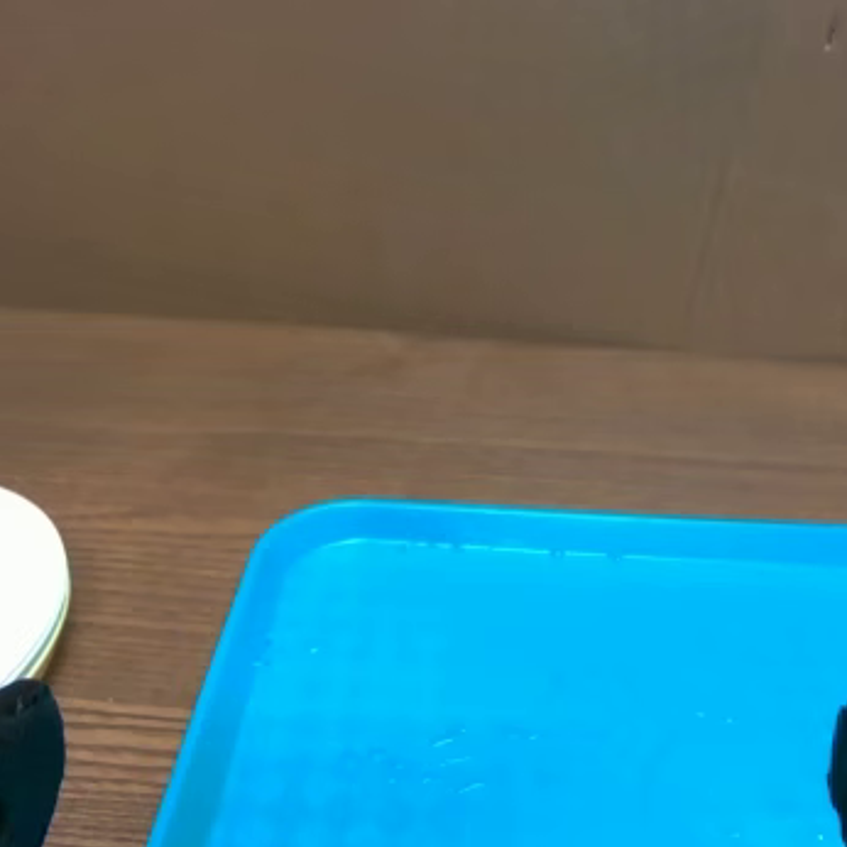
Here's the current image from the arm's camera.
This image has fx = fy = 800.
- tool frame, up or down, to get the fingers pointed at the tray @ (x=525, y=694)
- It's down in the gripper's frame.
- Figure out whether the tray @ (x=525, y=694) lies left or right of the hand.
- Hmm, right.
